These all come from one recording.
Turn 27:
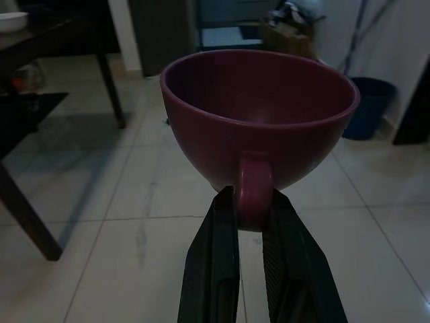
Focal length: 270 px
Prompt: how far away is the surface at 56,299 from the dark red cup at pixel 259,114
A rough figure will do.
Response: 1017 millimeters

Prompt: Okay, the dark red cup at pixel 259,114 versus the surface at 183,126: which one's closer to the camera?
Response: The surface at 183,126

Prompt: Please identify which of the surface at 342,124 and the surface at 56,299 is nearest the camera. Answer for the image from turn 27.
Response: The surface at 342,124

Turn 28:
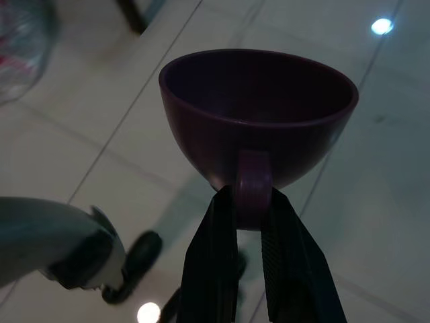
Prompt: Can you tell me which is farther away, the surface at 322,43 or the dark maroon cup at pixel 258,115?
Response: The surface at 322,43

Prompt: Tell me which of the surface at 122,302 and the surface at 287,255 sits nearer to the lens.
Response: The surface at 287,255

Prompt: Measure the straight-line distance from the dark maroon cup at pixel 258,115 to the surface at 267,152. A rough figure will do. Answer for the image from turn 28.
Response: 77 millimeters

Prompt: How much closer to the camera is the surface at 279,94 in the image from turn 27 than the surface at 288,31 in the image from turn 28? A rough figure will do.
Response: 644 millimeters

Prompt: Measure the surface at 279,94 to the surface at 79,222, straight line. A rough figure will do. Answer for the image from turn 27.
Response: 1186 millimeters

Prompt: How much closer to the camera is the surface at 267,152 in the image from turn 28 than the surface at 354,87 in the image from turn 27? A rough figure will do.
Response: 21 millimeters

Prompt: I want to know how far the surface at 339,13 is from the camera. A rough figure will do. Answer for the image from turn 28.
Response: 806 millimeters

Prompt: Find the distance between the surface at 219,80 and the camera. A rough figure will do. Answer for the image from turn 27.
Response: 160 millimeters

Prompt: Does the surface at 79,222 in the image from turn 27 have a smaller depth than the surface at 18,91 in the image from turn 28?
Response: No

